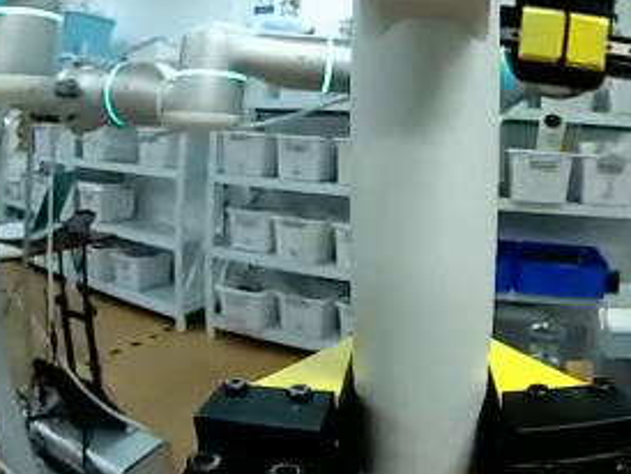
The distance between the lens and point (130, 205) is 3.45 metres.
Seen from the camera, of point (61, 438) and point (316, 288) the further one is point (316, 288).
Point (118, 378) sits 2.20 metres from the camera.
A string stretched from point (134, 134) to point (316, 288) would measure 1.67 metres.
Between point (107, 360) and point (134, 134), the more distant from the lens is point (134, 134).
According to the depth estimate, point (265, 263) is 2.62 metres from the camera.
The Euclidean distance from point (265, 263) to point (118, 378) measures 1.01 metres.
